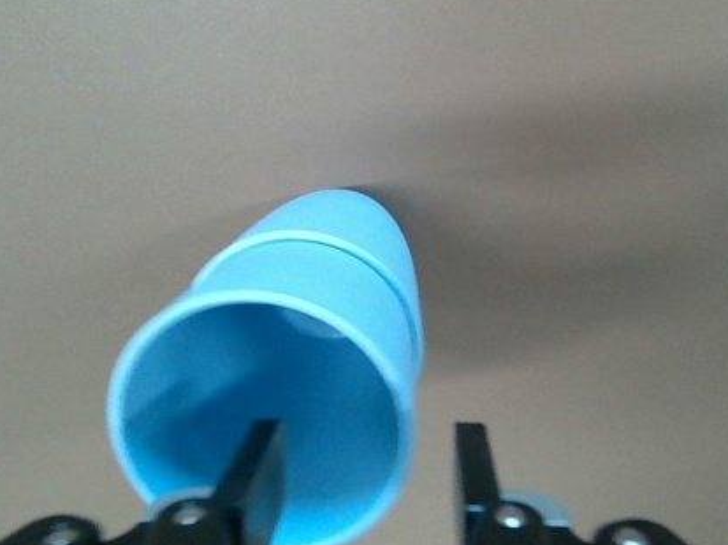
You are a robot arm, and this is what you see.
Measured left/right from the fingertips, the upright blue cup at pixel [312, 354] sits 3.0cm left.
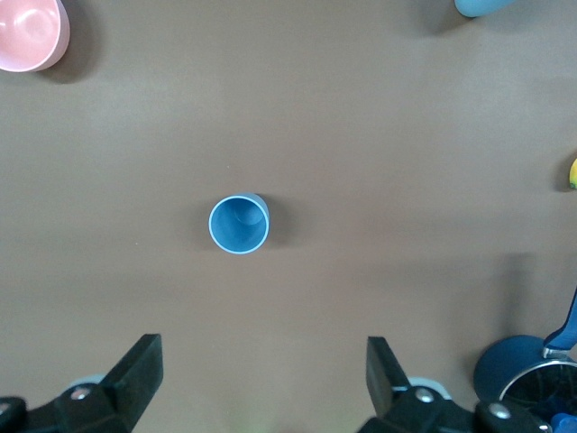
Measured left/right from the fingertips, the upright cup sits 6.5cm left.
